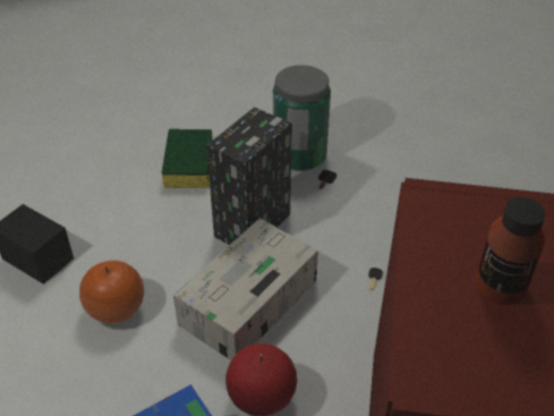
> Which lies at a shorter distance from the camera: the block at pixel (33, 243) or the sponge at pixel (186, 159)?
block
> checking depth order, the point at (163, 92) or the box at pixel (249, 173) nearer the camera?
box at pixel (249, 173)
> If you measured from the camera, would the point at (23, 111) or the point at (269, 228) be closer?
point at (269, 228)
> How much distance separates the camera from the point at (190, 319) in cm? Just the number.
90.6
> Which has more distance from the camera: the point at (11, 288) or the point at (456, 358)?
point at (11, 288)
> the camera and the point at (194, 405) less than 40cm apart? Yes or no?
No
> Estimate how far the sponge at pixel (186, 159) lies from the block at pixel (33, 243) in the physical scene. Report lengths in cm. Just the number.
26.9
